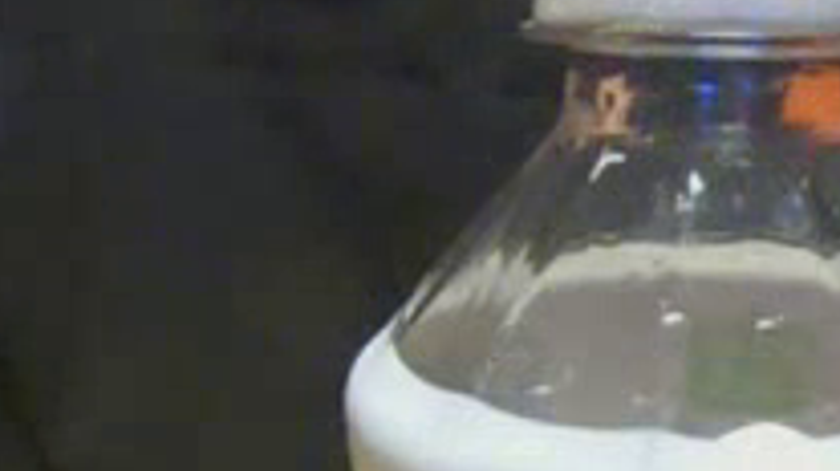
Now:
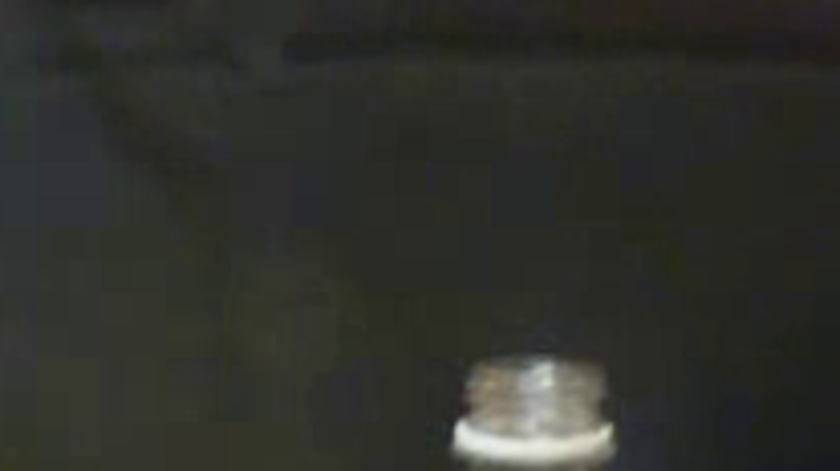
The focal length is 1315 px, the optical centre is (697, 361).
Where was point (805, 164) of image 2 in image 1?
out of view
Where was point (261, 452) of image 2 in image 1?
out of view
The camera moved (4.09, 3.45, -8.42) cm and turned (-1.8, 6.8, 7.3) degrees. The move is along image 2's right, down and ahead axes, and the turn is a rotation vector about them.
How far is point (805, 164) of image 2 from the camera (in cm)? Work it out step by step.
In image 1: out of view, so can't triangulate
Estimated depth: about 52.0 cm
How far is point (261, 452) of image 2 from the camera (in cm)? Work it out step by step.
In image 1: out of view, so can't triangulate
Estimated depth: about 64.9 cm
